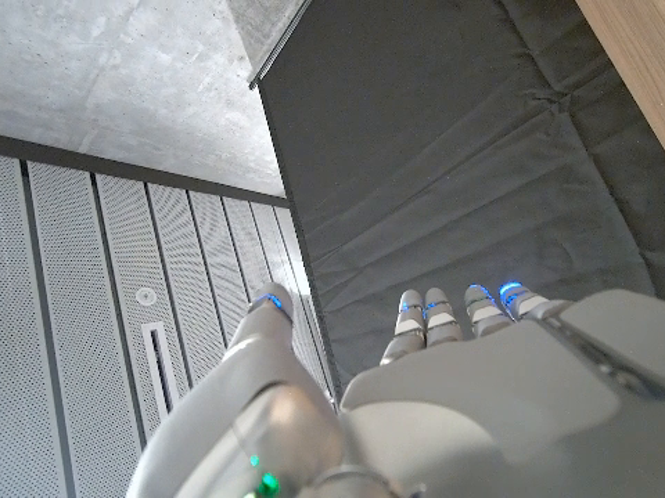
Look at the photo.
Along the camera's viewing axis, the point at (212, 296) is 1.55 meters out.
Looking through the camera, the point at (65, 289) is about 1.16 meters away.
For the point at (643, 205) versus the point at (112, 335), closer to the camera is the point at (643, 205).
